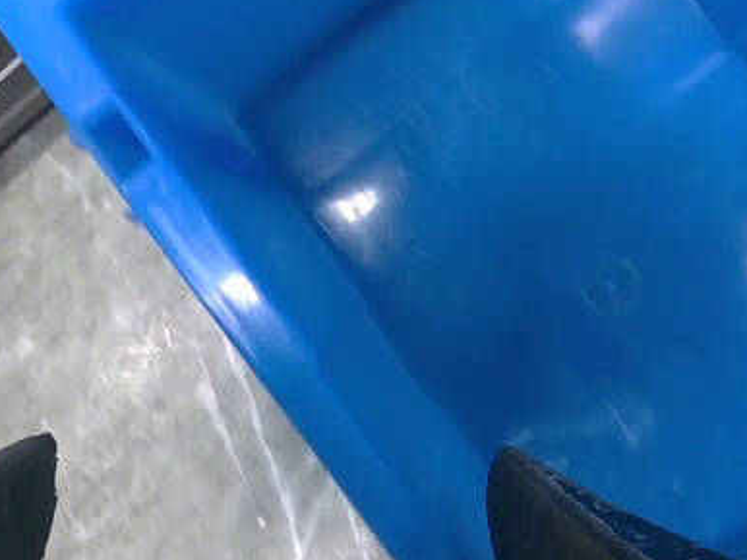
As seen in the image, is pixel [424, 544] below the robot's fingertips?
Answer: Yes
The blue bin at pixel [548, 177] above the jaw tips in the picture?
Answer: Yes
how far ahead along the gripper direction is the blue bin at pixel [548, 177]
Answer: 10.7cm
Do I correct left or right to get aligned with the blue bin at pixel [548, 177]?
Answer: Right
